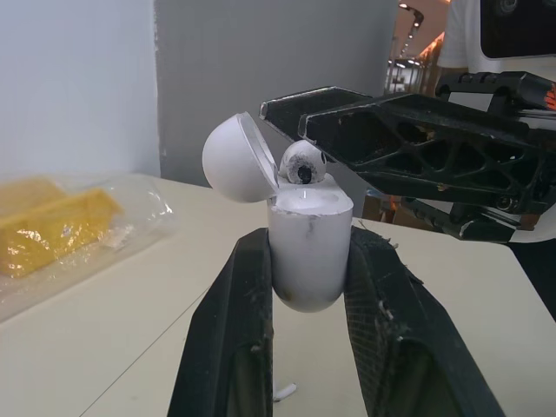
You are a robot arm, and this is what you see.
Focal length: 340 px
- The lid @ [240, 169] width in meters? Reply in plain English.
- About 0.017 metres, judging by the image.
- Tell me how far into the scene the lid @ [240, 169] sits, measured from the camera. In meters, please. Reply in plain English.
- 0.077 metres from the camera.
